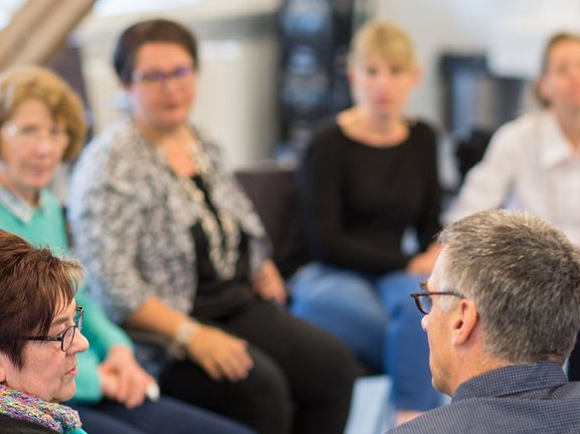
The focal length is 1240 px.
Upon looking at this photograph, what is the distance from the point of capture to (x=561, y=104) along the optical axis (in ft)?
11.8

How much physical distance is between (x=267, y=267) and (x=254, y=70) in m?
4.05

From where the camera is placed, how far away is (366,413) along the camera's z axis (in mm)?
3996

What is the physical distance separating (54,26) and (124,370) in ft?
7.92

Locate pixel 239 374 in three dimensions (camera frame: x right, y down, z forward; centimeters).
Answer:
(-11, 35, 276)

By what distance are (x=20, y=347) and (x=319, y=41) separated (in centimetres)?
538

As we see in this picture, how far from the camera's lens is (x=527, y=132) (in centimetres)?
363

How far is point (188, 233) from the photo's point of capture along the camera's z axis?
2.93 meters

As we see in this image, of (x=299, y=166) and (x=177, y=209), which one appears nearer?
(x=177, y=209)

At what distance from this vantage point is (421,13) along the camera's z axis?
714cm

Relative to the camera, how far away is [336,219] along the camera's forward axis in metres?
3.42

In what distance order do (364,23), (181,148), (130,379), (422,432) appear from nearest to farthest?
(422,432) → (130,379) → (181,148) → (364,23)

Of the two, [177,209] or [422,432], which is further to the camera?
[177,209]

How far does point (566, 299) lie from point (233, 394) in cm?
134

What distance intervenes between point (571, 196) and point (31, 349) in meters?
2.31

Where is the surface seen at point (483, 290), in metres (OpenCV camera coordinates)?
(0.24, 0.09, 1.54)

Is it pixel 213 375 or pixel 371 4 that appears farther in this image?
pixel 371 4

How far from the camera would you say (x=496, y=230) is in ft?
5.17

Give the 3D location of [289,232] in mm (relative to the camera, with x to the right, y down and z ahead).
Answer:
(-3, 45, 3523)

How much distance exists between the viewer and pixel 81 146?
9.24ft

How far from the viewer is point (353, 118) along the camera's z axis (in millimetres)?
3594

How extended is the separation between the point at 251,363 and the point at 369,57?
1082 mm

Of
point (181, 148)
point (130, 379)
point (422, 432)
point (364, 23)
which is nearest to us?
point (422, 432)
